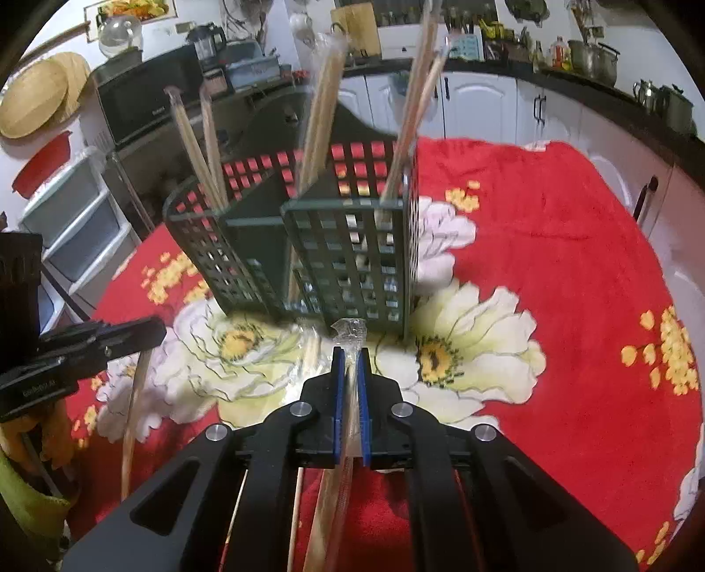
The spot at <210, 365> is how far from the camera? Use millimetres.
197
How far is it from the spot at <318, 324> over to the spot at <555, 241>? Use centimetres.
24.2
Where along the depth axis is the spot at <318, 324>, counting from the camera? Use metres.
0.207
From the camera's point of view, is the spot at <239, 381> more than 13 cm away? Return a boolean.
true
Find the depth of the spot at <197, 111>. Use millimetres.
767
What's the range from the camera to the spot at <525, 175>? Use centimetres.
29.9
